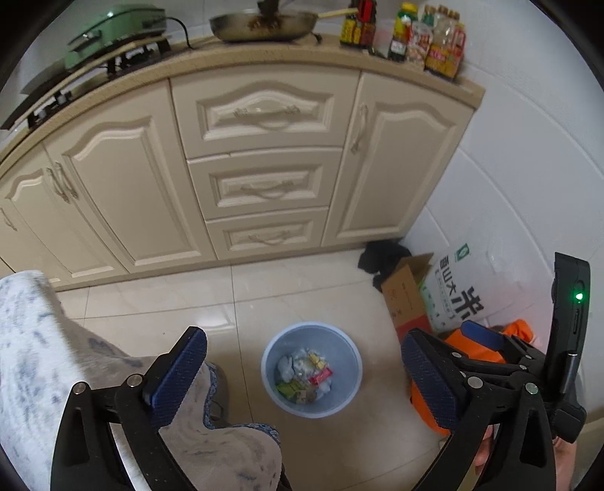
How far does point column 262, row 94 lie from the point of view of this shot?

384 mm.

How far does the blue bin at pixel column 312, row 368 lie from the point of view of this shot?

710 mm.

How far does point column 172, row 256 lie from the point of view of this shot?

749 mm.

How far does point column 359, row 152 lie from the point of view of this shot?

566 mm.

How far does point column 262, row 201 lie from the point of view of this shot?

653 mm.

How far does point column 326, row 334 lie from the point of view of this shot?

626 mm.

